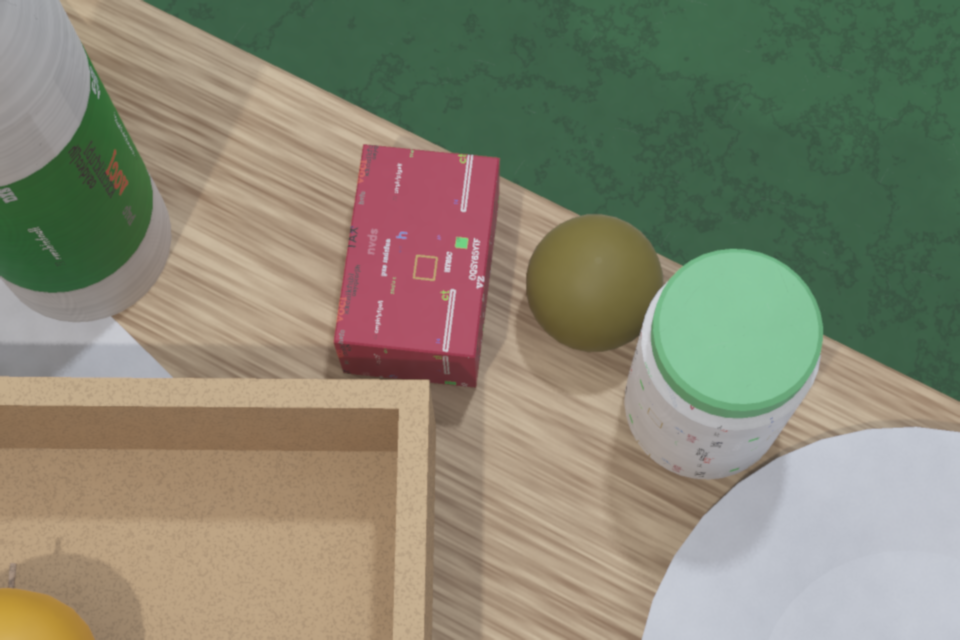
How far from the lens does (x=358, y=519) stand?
2.211ft

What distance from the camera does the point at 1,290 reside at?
0.708 metres

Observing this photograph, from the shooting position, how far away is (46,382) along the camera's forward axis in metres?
0.618

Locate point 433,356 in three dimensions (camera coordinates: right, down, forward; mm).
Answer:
(-19, 15, 654)

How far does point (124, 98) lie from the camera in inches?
28.95

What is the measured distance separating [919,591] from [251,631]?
0.269m

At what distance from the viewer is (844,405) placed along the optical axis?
2.262 ft

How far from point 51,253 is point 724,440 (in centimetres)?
26.3

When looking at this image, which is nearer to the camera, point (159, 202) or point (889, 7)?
point (159, 202)

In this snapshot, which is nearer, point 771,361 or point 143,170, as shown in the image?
point 771,361

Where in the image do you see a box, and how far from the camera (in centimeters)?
[418,265], 66.0 centimeters

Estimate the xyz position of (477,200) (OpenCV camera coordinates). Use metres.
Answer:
(-0.001, -0.049, 0.668)

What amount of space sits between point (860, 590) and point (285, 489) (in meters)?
0.237

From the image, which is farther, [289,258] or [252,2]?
[252,2]

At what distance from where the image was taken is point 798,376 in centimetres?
57.9

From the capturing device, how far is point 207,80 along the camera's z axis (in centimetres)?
73.8

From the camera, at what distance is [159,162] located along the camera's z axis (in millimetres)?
726

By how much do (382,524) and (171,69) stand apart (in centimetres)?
23.0
